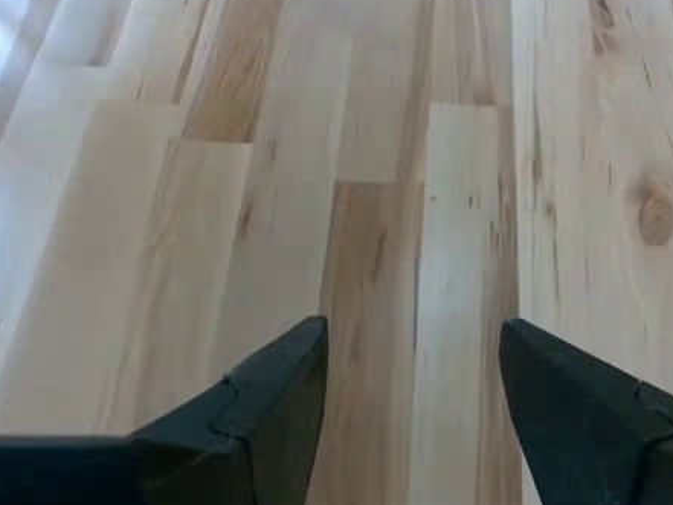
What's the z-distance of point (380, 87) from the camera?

26 centimeters.

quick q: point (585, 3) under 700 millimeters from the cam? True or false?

True.

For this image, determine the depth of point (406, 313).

22 centimeters.

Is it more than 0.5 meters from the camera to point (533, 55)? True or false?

False.

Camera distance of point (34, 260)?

24 centimeters.

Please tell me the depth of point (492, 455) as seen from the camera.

19 centimeters.

